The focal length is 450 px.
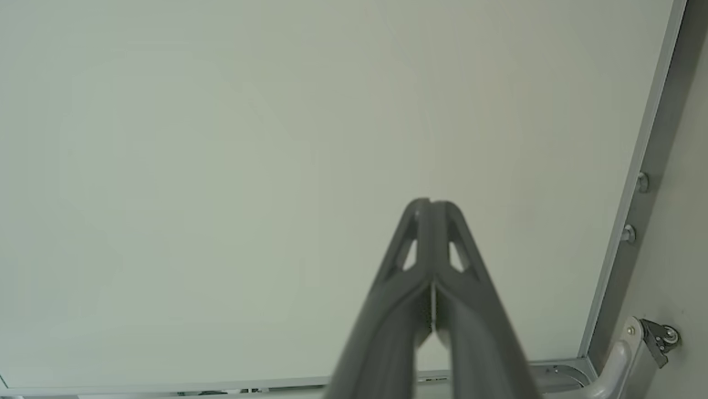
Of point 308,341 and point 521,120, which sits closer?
point 521,120

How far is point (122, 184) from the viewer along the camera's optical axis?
2.367 feet

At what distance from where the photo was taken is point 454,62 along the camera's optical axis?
2.025 feet

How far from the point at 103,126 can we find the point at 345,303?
1.567ft

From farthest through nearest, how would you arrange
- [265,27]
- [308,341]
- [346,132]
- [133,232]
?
[308,341]
[133,232]
[346,132]
[265,27]

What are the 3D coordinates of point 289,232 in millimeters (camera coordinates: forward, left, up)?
(762, 103, -54)

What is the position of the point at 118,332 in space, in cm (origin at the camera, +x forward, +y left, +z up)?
(88.5, 42.7, -24.3)

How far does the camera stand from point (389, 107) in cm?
65.5

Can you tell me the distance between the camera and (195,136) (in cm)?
68.0

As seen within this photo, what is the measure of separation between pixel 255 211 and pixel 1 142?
0.365 m

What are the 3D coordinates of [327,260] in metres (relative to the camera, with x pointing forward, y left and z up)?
(0.791, 0.042, -0.106)

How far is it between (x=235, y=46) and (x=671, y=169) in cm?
71.8

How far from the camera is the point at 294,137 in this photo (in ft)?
2.234

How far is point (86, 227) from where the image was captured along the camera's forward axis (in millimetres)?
763

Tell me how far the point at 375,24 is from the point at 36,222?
610 mm

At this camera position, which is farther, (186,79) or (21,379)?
(21,379)

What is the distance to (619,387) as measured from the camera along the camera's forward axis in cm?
74.7

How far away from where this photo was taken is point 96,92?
650mm

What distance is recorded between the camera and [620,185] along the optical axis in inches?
27.67

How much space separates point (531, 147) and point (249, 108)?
0.433 meters

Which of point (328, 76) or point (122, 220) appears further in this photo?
point (122, 220)

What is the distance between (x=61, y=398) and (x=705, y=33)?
131.6 cm

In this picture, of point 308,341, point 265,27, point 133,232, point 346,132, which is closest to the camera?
point 265,27
